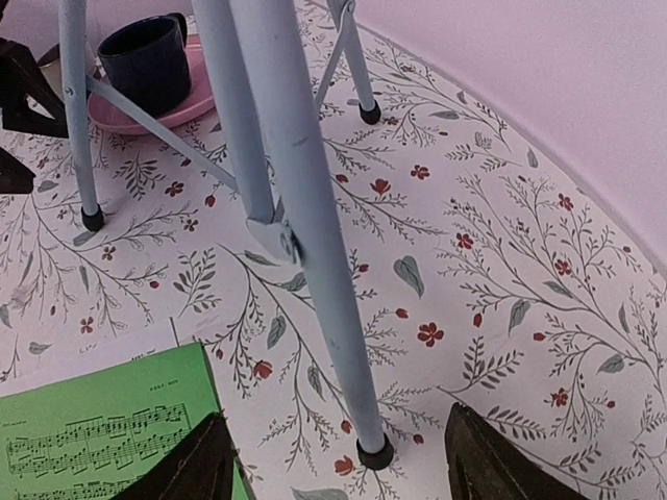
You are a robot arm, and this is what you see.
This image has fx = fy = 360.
Q: Are the parallel jaws to the right of the pink plate at <107, 117>?
A: Yes
Q: As pictured, are the gripper fingers to the left or the right of the dark blue cup?
A: Right
Q: Would the fingertips undershoot the pink plate at <107, 117> if the gripper advanced 600 millimeters?
A: No
Q: If we drive the gripper forward 140 millimeters, do the fingertips stop short of the point where they'd be even with the dark blue cup?
A: Yes
